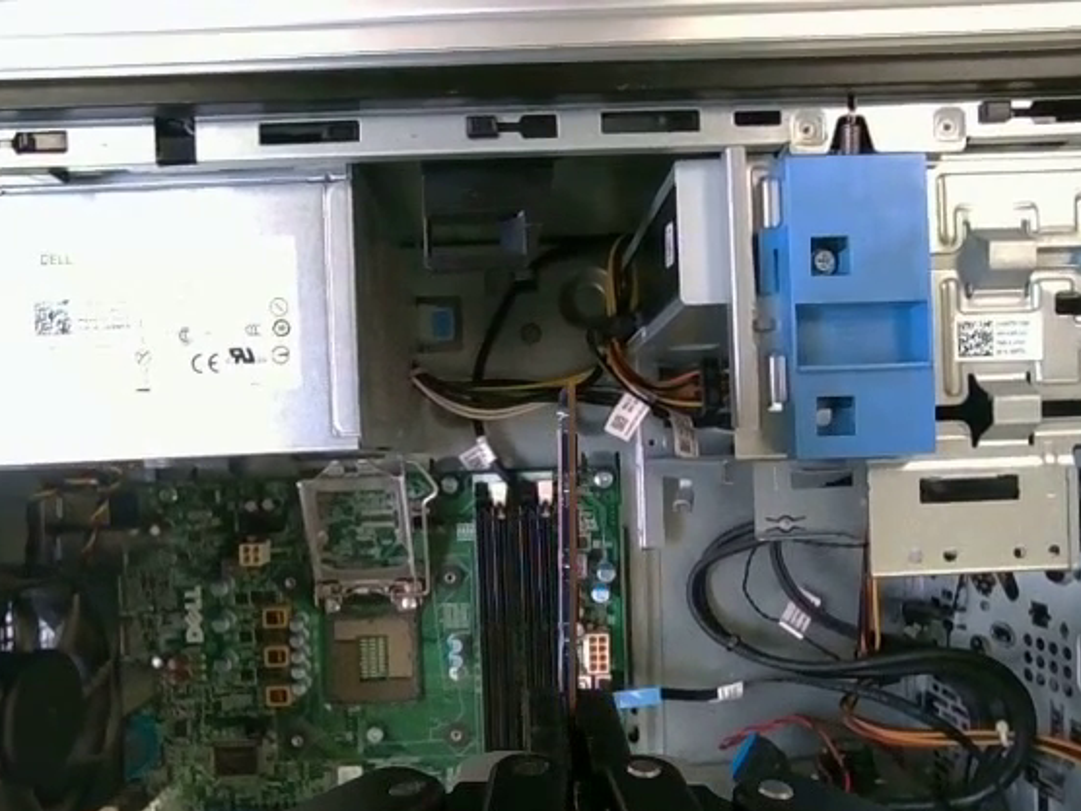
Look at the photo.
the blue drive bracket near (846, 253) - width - 0.04 meters.
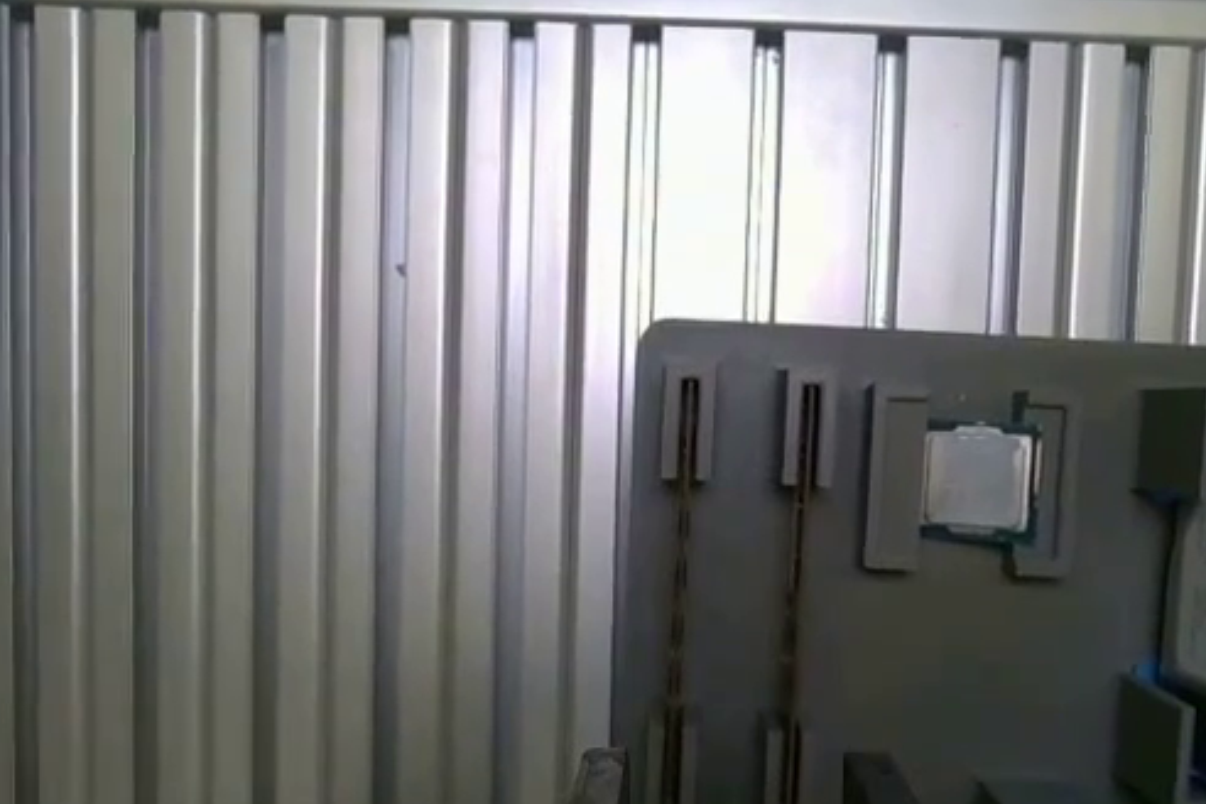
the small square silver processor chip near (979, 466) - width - 0.03 meters.
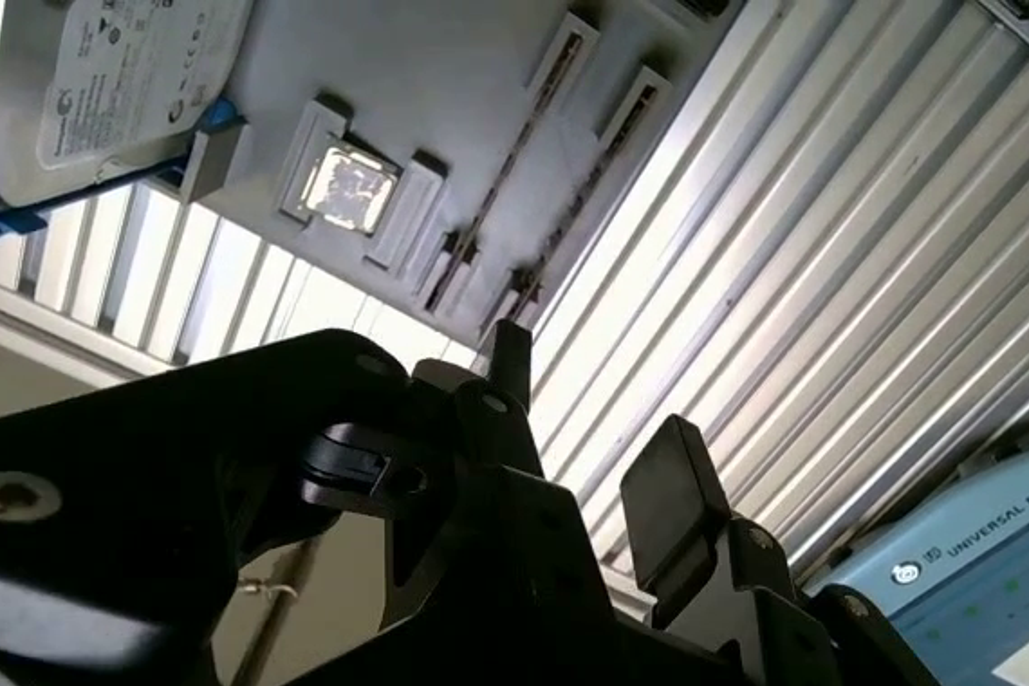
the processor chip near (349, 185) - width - 0.03 meters.
